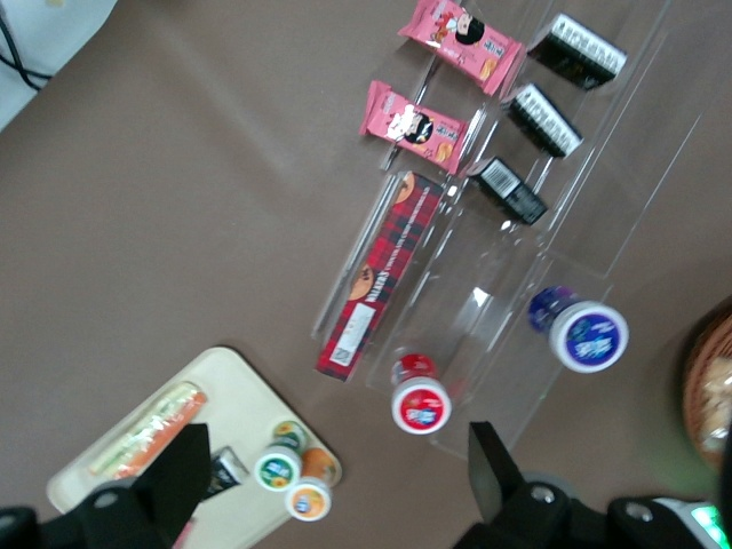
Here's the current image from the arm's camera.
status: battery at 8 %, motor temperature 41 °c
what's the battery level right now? the battery is at 8 %.
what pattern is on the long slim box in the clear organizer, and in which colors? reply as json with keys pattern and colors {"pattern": "plaid", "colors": ["red", "black"]}
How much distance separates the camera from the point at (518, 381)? 23.6 inches
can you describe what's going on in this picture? a clear plastic organizer on a brownish surface holds wrapped snacks, small boxes and a couple of round containers. a cream tray at the lower left has more packaged items on it, and part of a woven basket shows at the right edge. dark gripper parts poke in along the bottom.
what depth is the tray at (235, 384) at 24.1 inches
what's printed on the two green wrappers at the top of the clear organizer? those wrappers are pink, not green
